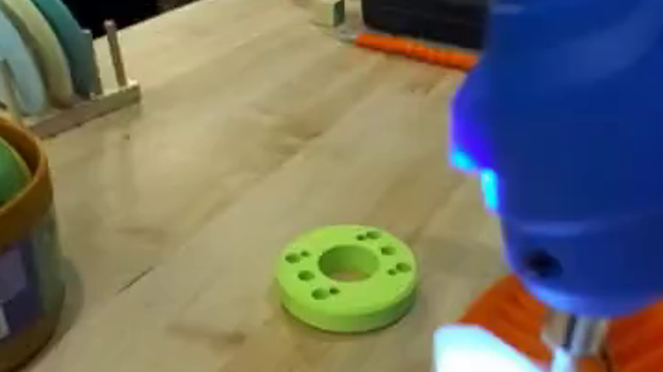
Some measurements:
Of the lime-green disc at (350, 276) and the screwdriver at (632, 86), the more distant from the viewpoint is the lime-green disc.
From the viewpoint of this photo, the spot at pixel (330, 206) is 51 centimeters away.
The vector from the plate rack at (84, 111) to the lime-green disc at (350, 276) has a length of 31 centimeters.
The plate rack at (84, 111) sits 61 centimeters from the camera.
The nearer to the camera, of the spot at pixel (47, 215) and the spot at pixel (306, 99), is the spot at pixel (47, 215).
From where the picture was taken, the spot at pixel (319, 28) is about 84 centimeters away.
Of the spot at pixel (134, 82) and the spot at pixel (230, 319), the shallower in depth is the spot at pixel (230, 319).
